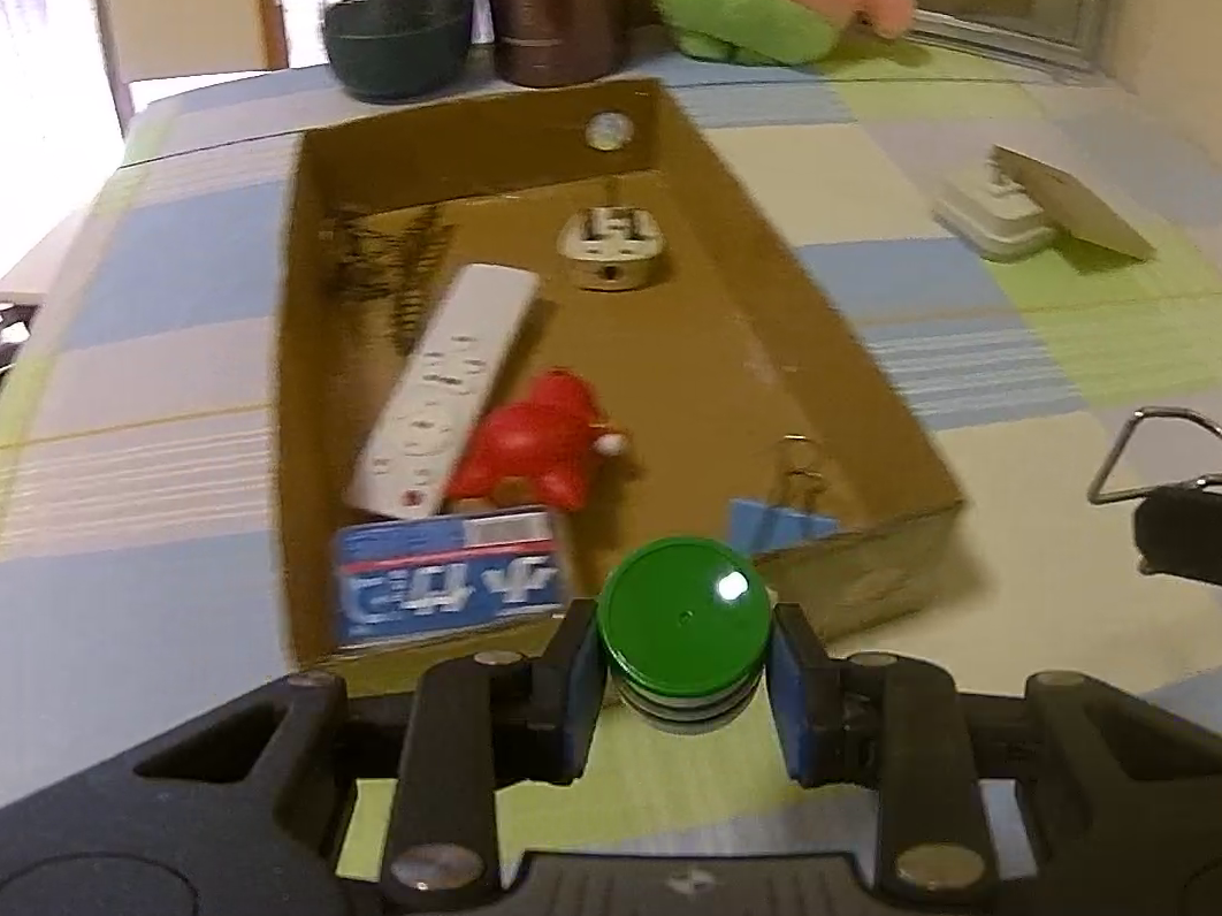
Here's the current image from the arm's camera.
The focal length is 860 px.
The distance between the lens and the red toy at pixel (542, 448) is 30.8 centimetres.
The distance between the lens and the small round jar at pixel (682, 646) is 13.6 centimetres.
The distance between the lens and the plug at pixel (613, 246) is 42.9 centimetres.
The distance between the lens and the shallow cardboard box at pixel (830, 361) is 34.4 centimetres.
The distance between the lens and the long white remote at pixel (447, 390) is 36.0 centimetres.
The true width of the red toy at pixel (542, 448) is 4.9 centimetres.
